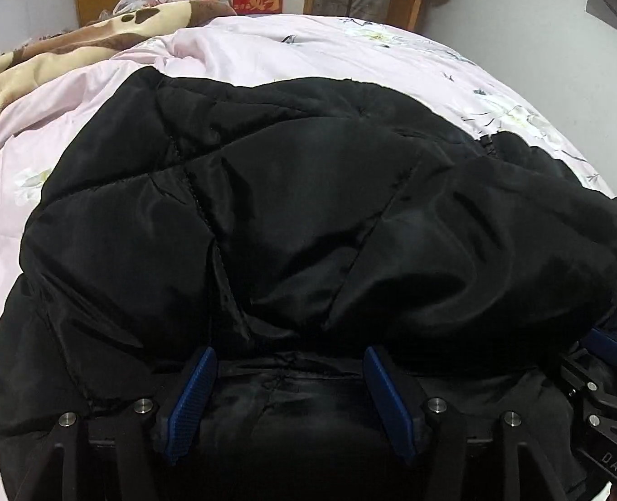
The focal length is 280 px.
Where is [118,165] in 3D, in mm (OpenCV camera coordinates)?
(-94, -46, 112)

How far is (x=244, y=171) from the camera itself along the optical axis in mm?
115

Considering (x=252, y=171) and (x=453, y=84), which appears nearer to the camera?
(x=252, y=171)

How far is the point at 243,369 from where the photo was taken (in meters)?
0.109

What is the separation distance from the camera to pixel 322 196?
0.109m

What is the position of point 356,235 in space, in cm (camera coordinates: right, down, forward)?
(1.9, -0.6, 10.8)

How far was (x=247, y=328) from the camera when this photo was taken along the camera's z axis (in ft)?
0.361

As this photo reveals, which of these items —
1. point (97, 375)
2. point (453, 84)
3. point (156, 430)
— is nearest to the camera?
point (156, 430)

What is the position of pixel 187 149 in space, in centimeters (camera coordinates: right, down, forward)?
(-6.0, -5.3, 12.5)

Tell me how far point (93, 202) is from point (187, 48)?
1.523ft

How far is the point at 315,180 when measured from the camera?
4.33 inches

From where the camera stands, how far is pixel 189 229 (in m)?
0.111

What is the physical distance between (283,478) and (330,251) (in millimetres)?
87

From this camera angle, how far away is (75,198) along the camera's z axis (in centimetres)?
10.0

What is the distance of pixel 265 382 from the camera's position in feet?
0.348

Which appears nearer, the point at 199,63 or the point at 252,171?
the point at 252,171

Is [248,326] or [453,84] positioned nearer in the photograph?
[248,326]

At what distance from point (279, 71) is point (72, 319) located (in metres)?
0.355

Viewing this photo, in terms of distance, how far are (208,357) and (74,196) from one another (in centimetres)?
10.5

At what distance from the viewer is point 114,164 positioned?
111 mm

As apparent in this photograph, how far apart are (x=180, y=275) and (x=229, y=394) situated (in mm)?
53

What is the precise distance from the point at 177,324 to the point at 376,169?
0.341 ft

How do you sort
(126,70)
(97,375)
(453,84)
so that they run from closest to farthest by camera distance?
(97,375) < (126,70) < (453,84)
